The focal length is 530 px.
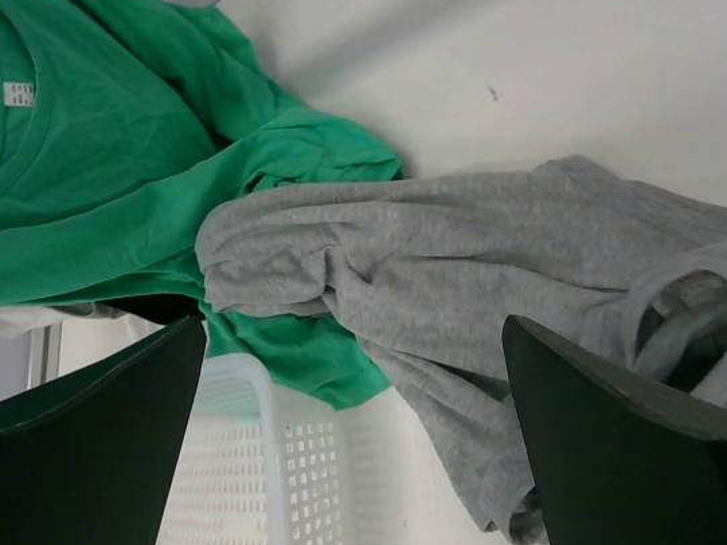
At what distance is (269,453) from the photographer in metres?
0.31

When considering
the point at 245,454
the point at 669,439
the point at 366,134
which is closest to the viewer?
the point at 669,439

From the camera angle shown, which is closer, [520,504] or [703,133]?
[520,504]

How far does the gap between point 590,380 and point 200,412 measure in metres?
0.43

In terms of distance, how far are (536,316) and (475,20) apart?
22.9 cm

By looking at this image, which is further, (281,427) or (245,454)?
(245,454)

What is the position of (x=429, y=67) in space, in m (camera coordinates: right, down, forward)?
(0.052, -0.161, 0.410)

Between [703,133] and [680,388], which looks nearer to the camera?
[680,388]

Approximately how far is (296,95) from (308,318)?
0.772 feet

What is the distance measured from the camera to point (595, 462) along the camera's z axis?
0.310ft

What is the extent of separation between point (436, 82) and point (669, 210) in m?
0.20

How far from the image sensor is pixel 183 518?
0.53 meters

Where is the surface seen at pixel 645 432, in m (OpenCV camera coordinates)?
(0.042, 0.024, 0.078)

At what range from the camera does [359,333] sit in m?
0.35

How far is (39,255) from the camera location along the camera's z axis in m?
0.32

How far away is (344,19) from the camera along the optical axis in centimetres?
48.4

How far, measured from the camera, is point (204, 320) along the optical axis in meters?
0.47

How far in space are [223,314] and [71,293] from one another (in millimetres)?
117

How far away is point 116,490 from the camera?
3.85 inches

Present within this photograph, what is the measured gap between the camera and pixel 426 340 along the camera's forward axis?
1.096 ft

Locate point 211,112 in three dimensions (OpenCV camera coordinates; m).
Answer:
(-0.145, -0.154, 0.496)

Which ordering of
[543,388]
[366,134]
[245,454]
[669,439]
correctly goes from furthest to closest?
1. [245,454]
2. [366,134]
3. [543,388]
4. [669,439]

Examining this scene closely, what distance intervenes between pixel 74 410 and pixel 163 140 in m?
0.39
